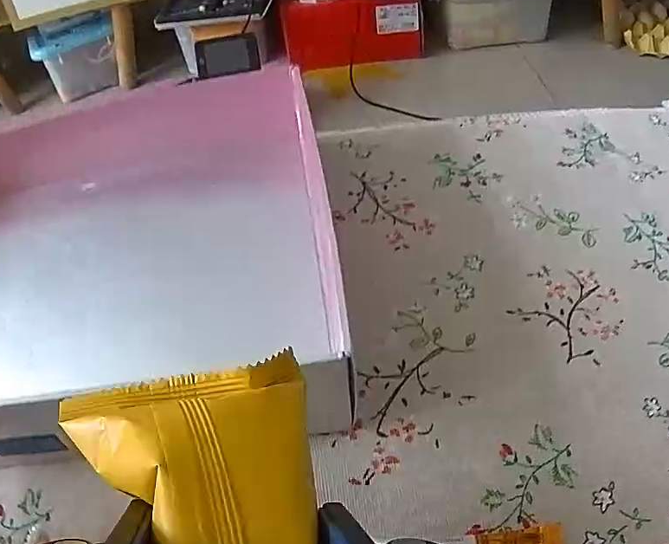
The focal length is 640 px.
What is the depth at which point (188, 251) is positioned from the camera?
310mm

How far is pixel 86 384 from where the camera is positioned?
261 millimetres

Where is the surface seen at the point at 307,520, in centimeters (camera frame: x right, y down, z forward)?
(-0.4, 4.5, 11.2)

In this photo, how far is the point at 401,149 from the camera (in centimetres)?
35.5

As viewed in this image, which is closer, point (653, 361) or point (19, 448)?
point (19, 448)

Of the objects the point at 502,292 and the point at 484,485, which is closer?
the point at 484,485

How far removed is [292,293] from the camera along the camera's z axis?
28.6 centimetres

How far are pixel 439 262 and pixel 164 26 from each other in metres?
0.831

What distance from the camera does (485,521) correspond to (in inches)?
8.28

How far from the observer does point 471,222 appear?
1.026 ft

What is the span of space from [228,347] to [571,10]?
1.141m

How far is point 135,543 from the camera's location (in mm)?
99

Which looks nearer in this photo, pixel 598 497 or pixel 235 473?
pixel 235 473

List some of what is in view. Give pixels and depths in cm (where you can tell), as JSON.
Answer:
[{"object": "orange packet", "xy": [514, 542]}, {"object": "pink box", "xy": [100, 262], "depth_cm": 31.1}]

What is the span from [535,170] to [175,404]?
0.270m

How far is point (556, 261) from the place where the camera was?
29.3 centimetres

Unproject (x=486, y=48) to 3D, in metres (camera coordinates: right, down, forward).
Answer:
(0.275, -0.396, 1.072)

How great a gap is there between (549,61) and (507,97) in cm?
15.9
